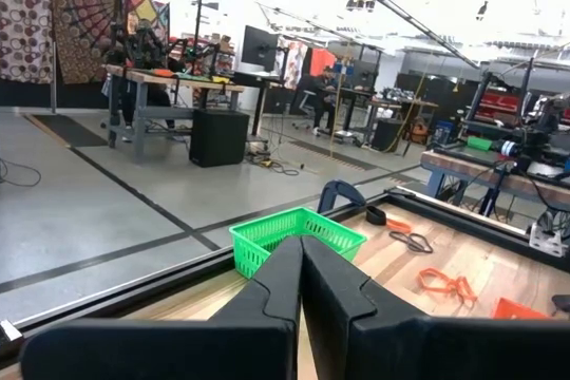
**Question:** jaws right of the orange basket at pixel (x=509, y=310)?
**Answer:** No

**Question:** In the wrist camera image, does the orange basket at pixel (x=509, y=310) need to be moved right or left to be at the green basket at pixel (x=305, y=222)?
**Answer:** Left

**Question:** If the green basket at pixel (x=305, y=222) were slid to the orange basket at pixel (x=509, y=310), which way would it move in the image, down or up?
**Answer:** Down

